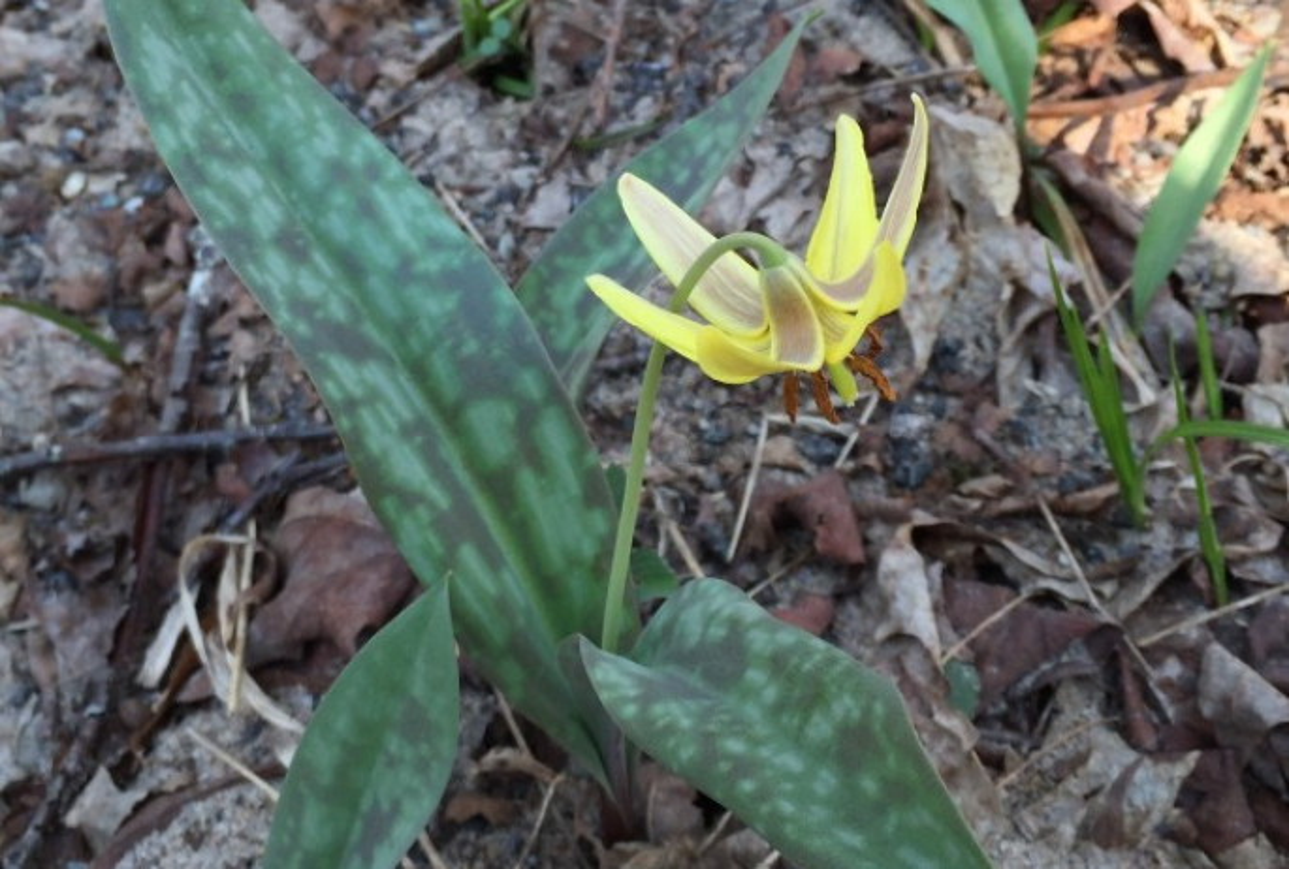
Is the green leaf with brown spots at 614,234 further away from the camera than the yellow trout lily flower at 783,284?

Yes.

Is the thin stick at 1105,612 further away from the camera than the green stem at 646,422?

Yes.

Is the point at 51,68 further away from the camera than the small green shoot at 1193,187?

Yes.

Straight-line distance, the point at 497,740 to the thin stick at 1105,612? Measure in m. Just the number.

0.131

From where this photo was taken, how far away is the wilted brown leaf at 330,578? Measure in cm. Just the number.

40.1

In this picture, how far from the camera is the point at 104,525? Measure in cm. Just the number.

41.9

